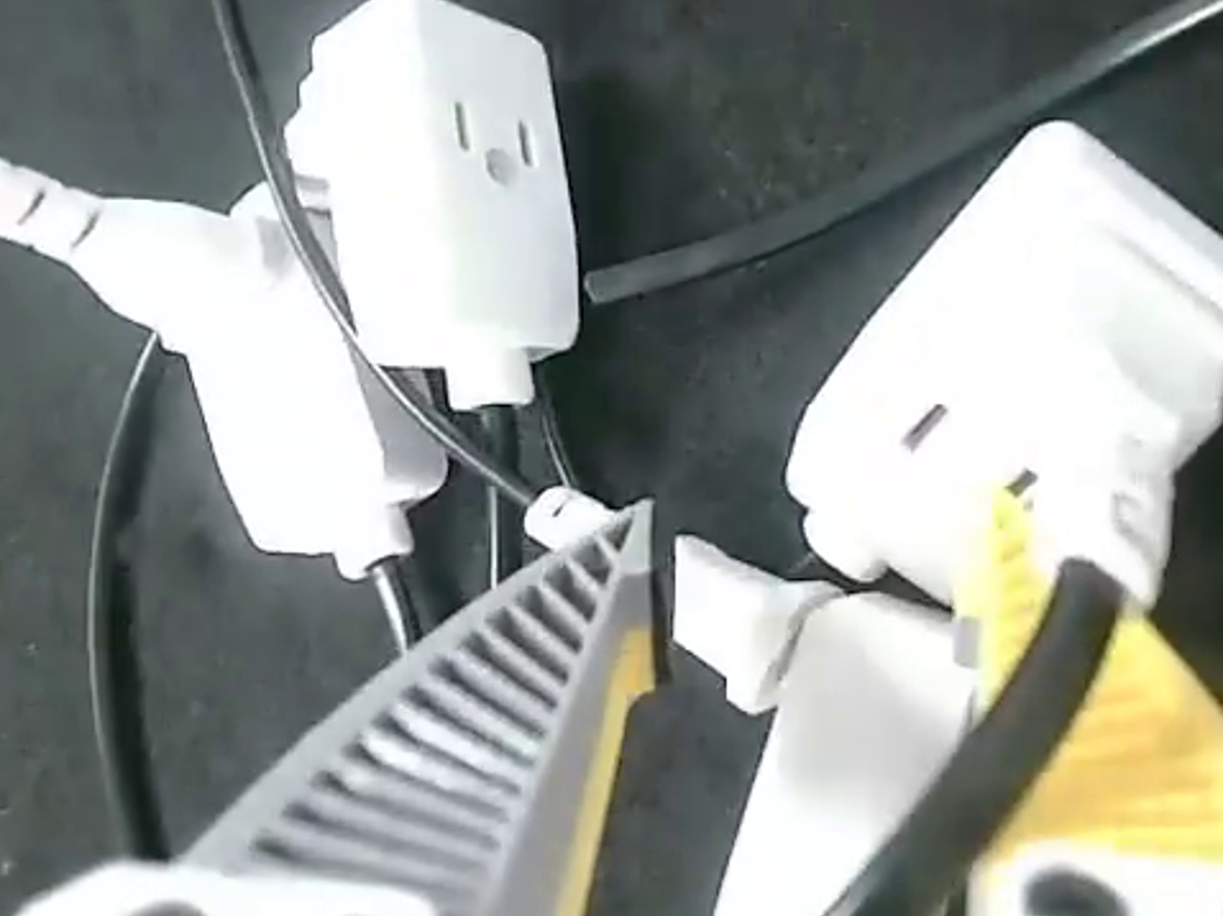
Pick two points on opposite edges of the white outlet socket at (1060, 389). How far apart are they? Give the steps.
Real span ~ 4.9 cm
Edge pixels: (921, 585), (1189, 210)
Apparent span = sqrt((1189 - 921)**2 + (585 - 210)**2) = 461 px
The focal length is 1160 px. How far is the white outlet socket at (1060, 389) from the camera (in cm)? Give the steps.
Distance from the camera = focal length * real span / apparent span = 1160 * 4.9 / 461 = 12.3 cm
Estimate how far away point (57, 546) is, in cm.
22.2
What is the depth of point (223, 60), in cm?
22.6
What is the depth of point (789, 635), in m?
0.13
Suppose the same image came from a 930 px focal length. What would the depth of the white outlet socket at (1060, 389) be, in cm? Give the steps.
Distance from the camera = focal length * real span / apparent span = 930 * 4.9 / 461 = 9.9 cm
